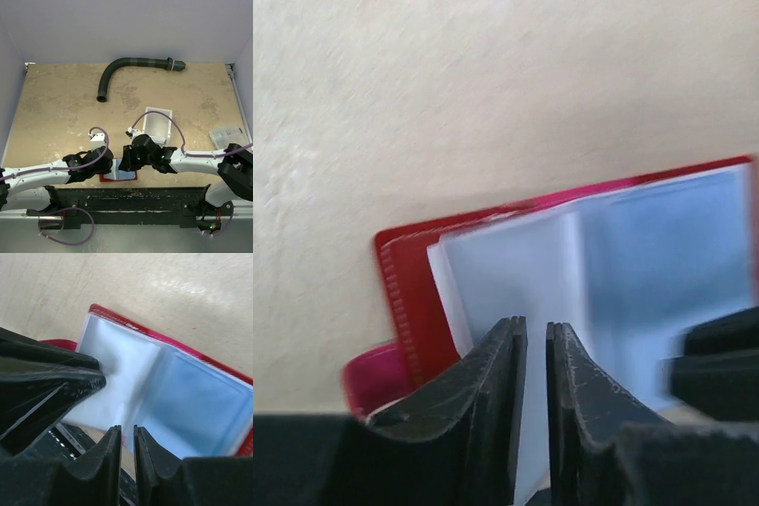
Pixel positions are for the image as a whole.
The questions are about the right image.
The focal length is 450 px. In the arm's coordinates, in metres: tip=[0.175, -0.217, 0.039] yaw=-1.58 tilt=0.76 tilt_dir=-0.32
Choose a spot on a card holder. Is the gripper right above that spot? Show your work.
Card holder: at (406, 274)
Spot straight below the gripper: (519, 313)
Gap right in the picture ≈ -0.040 m
Gap up in the picture ≈ 0.017 m
Picture right, in the arm's axes = (cos(yaw), sin(yaw)) = (cos(-1.58), sin(-1.58)) = (-0.009, -1.000)
Picture up, in the arm's axes = (-sin(yaw), cos(yaw)) = (1.000, -0.009)
Move = gap right * picture right + gap up * picture up = -0.040 * (-0.009, -1.000) + 0.017 * (1.000, -0.009) = (0.017, 0.040) m
New position = tip + move = (0.175, -0.217) + (0.017, 0.040) = (0.192, -0.177) m
Length of the move = sqrt(0.017^2 + 0.040^2) = 0.043 m
Lined up (within 0.02 m)? 0.043 >= 0.02, so no
